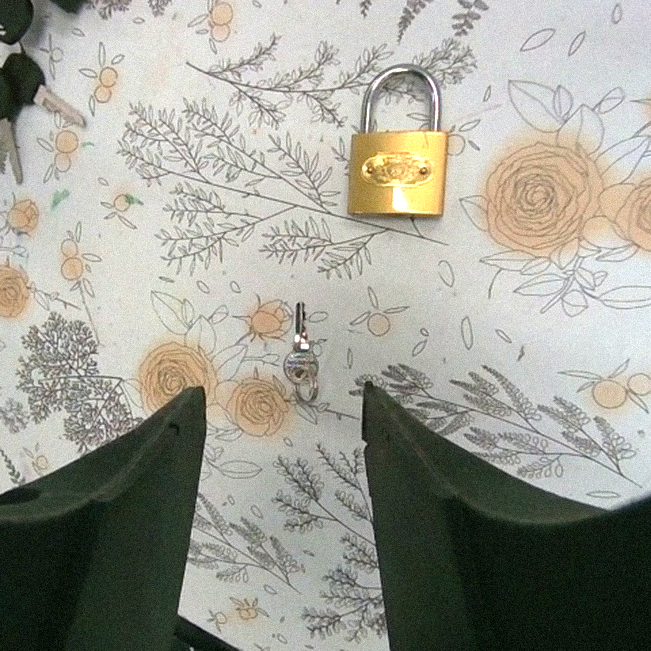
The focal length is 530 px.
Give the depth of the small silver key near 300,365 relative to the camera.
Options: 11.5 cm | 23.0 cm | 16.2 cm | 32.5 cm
23.0 cm
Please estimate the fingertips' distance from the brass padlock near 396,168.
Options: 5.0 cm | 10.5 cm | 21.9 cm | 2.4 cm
10.5 cm
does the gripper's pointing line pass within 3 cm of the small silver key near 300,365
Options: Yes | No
No
